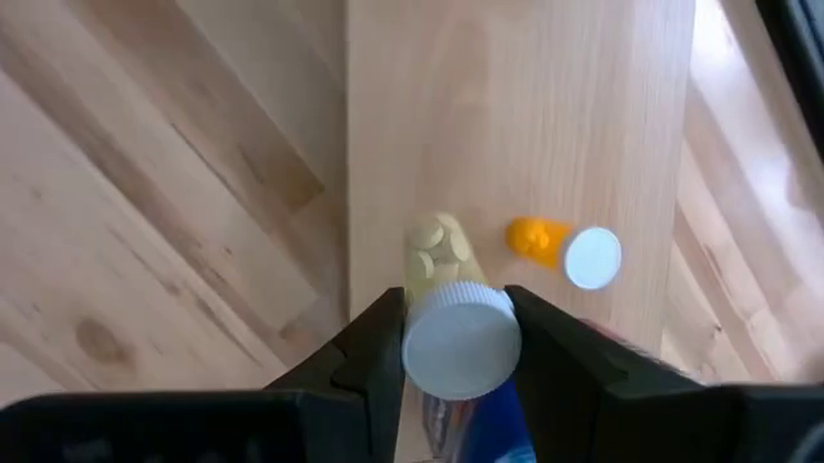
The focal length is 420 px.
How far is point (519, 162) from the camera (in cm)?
22.4
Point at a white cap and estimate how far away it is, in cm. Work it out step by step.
Location: (461, 340)
Endpoints: (461, 282), (461, 399)
Span in the image = 399 - 282 = 117 px
Physical span ≈ 2.5 cm
Distance = focal length * physical span / span in the image = 420 * 2.5 / 117 = 9.0 cm
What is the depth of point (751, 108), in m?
0.306
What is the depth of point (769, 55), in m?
0.302
